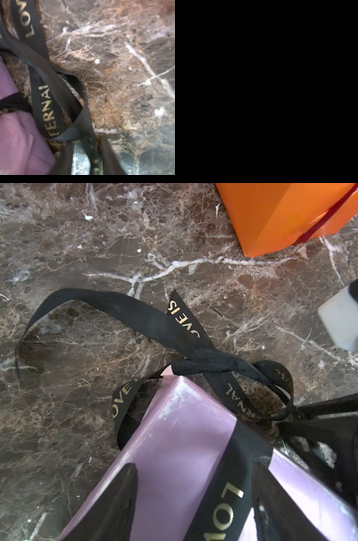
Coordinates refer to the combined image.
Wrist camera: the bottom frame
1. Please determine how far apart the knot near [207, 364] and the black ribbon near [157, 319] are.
60 millimetres
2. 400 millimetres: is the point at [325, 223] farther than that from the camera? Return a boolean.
false
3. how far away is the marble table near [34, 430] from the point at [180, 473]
136 millimetres
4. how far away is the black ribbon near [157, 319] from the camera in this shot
186 millimetres
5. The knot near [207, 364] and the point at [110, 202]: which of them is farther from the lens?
the point at [110, 202]
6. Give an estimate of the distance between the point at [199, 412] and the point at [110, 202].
220 millimetres
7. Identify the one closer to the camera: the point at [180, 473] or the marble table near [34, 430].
the point at [180, 473]
